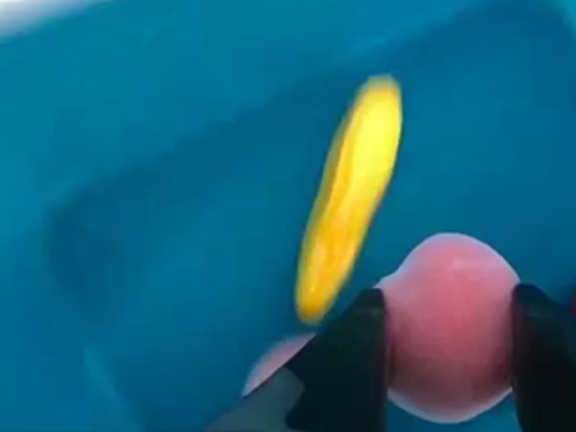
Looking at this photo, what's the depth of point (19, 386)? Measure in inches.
5.7 inches
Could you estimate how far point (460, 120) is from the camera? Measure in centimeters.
16.9 centimeters
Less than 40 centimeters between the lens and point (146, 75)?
yes
